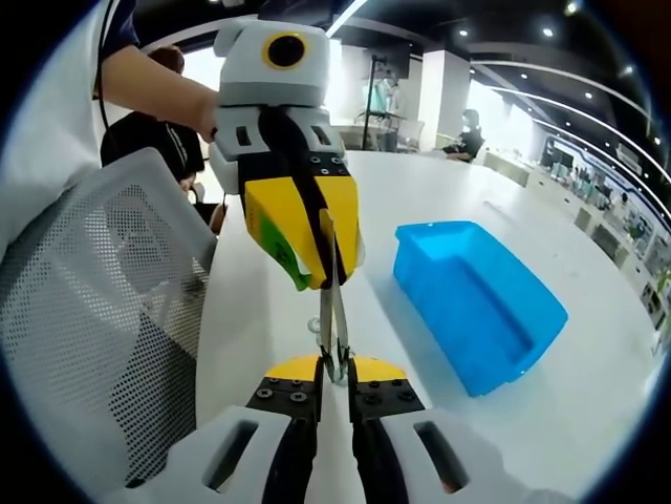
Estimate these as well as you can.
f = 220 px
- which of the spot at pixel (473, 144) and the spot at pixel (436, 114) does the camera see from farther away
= spot at pixel (436, 114)
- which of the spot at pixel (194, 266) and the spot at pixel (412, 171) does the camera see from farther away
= spot at pixel (412, 171)
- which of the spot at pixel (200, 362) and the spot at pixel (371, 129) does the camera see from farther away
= spot at pixel (371, 129)
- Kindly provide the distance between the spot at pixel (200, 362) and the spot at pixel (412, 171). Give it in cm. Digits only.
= 64.1
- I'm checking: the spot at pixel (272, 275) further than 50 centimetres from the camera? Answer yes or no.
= No.
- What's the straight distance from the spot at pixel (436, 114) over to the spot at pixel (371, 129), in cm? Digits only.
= 219.6
